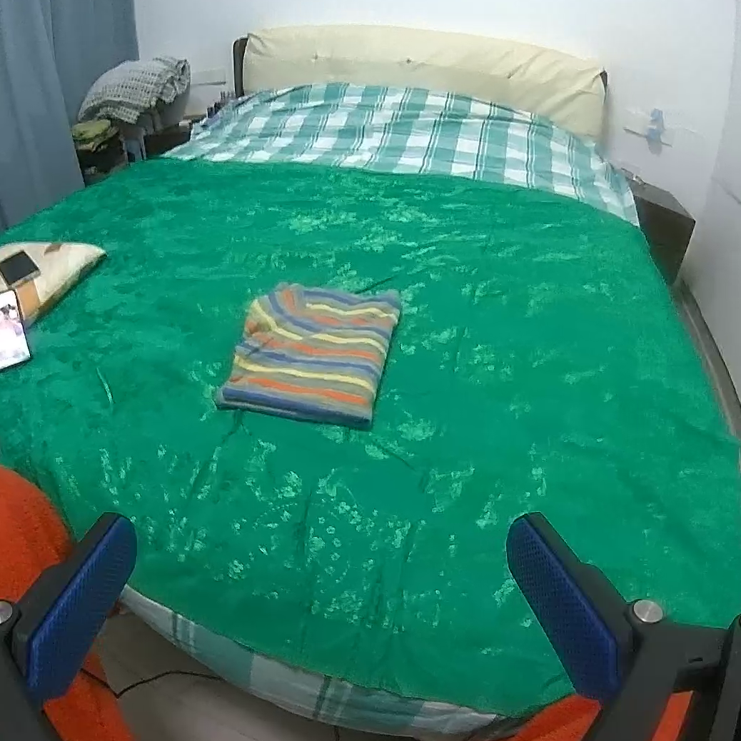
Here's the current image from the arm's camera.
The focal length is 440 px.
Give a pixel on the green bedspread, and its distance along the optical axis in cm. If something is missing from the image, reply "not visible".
<527, 343>, 58.4 cm
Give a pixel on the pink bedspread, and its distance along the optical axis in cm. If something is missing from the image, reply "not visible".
not visible
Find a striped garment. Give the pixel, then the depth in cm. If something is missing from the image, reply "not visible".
<317, 353>, 56.2 cm
